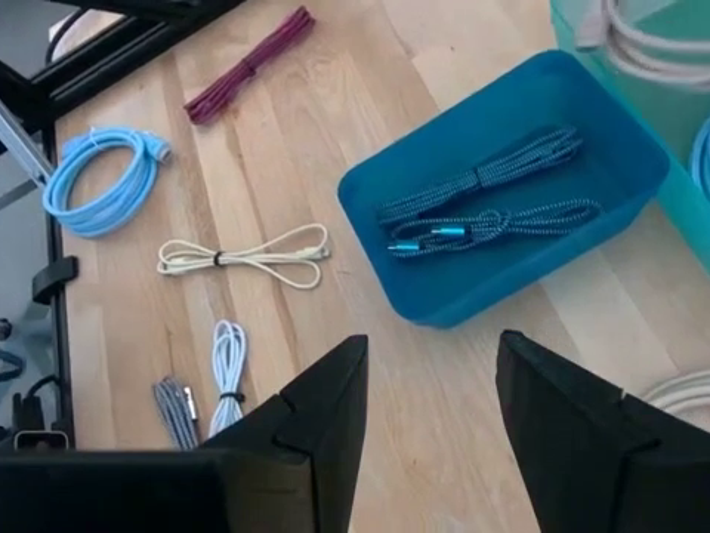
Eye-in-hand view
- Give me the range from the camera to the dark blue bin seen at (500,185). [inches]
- 14.4 inches
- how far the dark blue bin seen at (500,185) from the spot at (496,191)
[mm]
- 6 millimetres
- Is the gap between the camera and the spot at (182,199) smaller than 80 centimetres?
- yes
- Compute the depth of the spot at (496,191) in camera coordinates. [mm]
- 367 millimetres
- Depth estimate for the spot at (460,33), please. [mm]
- 437 millimetres
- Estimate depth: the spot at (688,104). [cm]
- 33.5 centimetres
